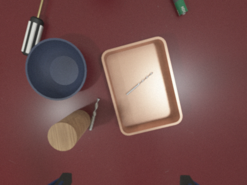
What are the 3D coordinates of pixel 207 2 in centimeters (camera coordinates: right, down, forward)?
(14.1, -15.1, 25.7)

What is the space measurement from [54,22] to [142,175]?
0.32 m

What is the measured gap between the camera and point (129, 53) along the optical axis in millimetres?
267

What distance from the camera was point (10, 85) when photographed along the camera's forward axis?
0.929ft

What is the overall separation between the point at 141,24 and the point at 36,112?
0.812 ft

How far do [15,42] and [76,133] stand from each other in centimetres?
20.4

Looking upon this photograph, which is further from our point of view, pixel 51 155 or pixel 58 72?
pixel 51 155

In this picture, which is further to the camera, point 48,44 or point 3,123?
point 3,123

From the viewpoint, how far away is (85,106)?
0.928 ft

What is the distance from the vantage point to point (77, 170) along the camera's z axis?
29.7 cm

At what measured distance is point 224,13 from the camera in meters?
0.26

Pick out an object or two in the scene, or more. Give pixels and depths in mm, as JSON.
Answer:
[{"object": "tray", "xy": [151, 93], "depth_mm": 274}, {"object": "screwdriver", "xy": [33, 32], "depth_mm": 251}, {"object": "bowl", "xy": [56, 69], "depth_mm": 273}, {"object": "cylinder", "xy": [68, 130], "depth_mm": 209}]

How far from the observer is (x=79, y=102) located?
0.28 m

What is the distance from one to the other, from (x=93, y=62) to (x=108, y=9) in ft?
0.31

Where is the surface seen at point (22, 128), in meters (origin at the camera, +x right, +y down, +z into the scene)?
(-0.191, 0.068, 0.291)

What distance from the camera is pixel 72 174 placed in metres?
0.30

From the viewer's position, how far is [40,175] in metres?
0.30

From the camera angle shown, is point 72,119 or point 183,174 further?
point 183,174
